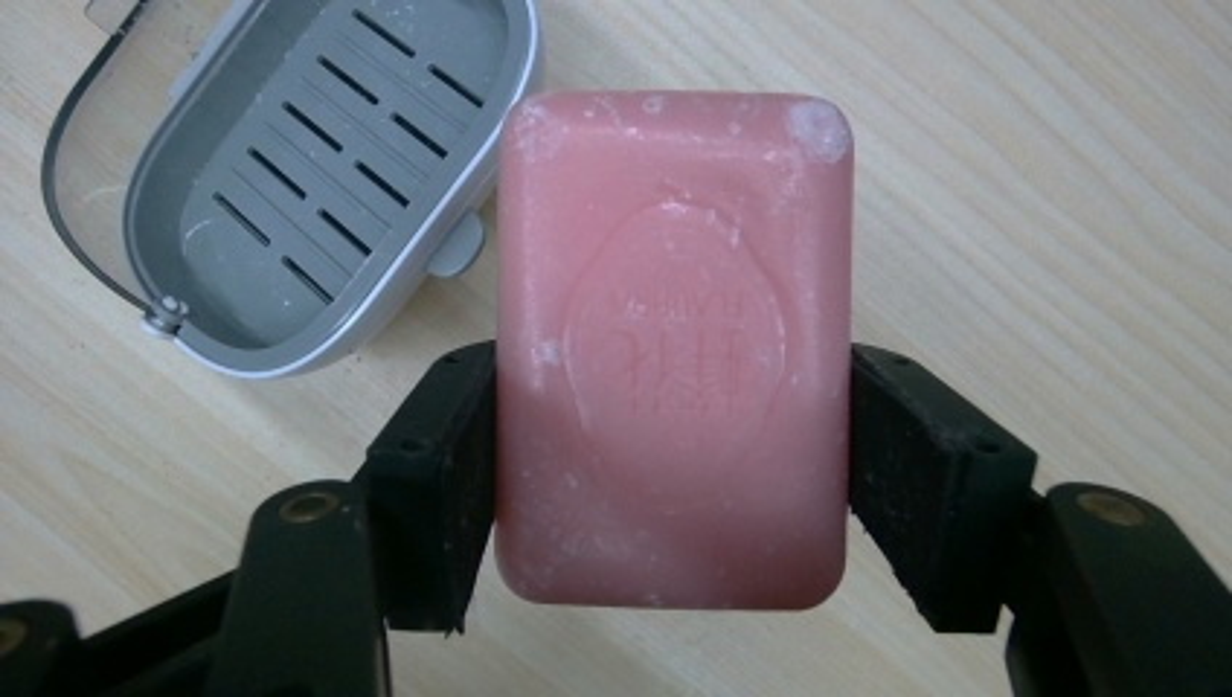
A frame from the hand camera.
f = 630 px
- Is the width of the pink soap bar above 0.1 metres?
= no
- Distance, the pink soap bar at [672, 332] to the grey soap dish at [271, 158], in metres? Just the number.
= 0.150
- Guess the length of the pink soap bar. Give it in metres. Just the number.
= 0.070
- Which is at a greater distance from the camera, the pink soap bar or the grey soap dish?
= grey soap dish
